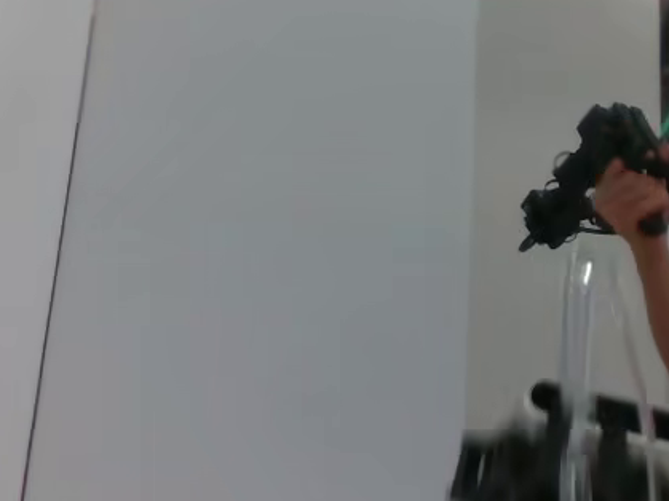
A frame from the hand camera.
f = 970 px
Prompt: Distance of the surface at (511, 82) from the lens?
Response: 1.94 metres

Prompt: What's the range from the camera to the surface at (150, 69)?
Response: 0.98 metres

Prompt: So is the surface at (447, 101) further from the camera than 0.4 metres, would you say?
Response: yes

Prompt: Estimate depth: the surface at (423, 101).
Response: 0.96 metres

